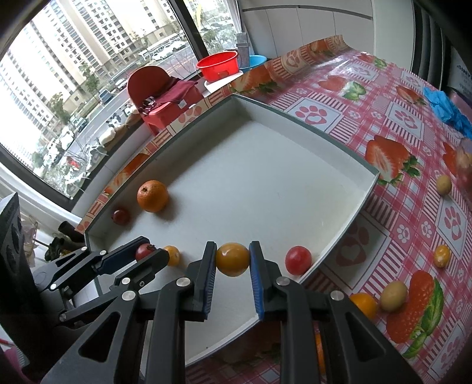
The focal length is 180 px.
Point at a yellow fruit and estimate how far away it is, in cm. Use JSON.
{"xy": [232, 259], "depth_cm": 10.9}
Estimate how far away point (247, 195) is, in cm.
18.5
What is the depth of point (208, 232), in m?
0.178
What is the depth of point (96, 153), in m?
1.080
